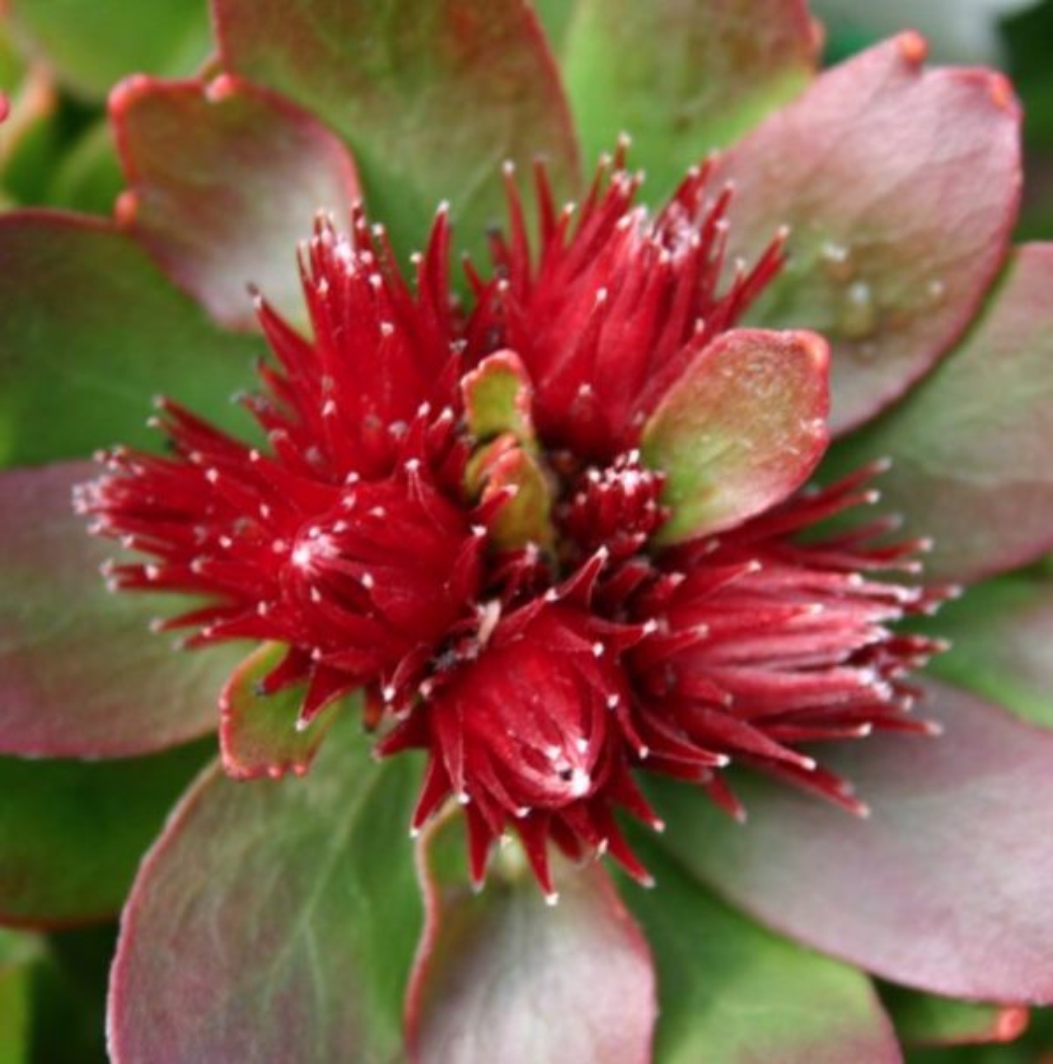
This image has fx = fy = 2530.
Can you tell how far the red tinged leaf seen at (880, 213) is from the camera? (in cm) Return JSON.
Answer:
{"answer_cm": 18.2}
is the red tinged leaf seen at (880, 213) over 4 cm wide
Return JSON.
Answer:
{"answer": false}
